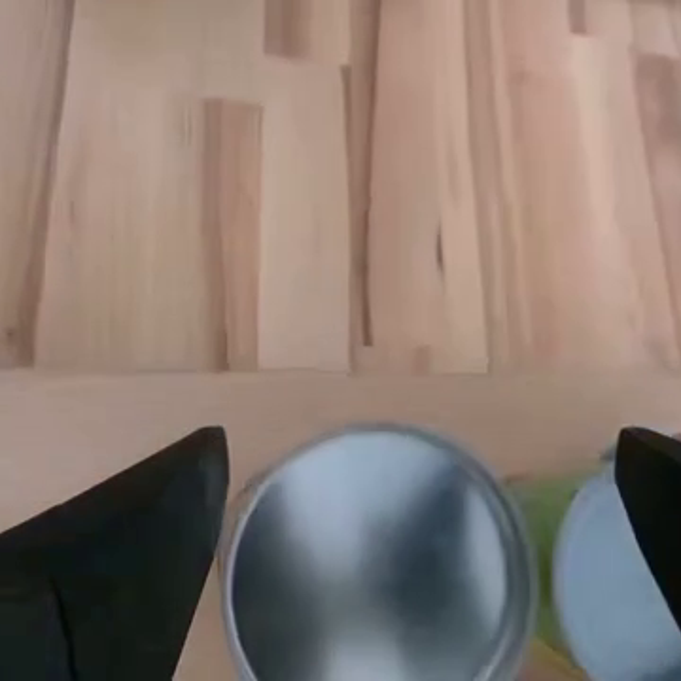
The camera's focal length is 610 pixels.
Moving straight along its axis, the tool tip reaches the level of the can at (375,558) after 1 centimeter.
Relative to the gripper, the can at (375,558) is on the left.
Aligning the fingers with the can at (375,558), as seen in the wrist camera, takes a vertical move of 3 centimeters down.
